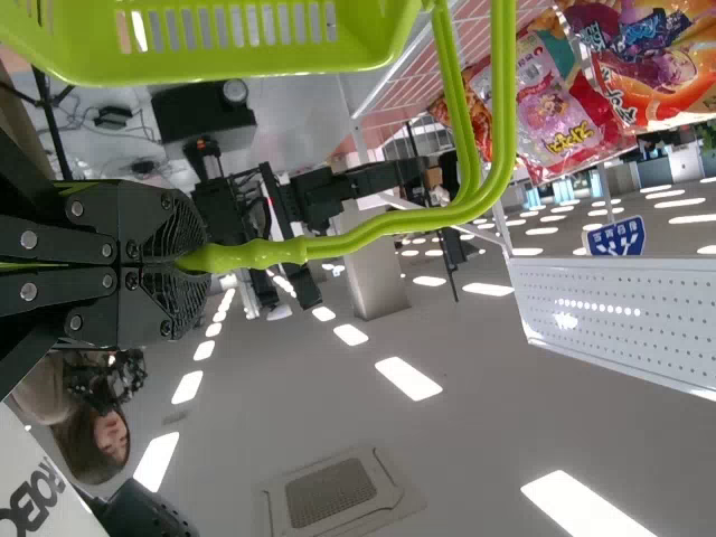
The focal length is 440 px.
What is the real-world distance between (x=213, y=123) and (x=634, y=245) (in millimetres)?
2686

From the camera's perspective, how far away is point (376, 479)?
266.7cm

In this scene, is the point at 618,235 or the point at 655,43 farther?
the point at 618,235

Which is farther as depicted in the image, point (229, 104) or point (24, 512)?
point (229, 104)

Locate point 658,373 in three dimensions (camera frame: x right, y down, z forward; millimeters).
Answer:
(432, 157, 625)

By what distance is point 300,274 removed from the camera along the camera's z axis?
51.5cm

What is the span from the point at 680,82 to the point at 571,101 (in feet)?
0.484

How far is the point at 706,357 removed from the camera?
54.8 cm

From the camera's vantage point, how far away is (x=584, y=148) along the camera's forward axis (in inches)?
23.78

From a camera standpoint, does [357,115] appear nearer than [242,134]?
Yes

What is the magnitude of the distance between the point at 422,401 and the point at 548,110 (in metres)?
3.212

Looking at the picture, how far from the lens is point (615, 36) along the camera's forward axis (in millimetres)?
447

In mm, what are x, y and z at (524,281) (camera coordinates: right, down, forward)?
(329, 34, 864)

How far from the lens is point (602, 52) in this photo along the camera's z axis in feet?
1.531

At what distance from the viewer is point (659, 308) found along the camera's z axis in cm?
59.0

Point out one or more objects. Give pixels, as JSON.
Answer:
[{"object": "handle", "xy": [369, 237]}]

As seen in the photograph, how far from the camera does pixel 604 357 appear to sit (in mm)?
718

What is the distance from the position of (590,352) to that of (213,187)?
0.660 meters
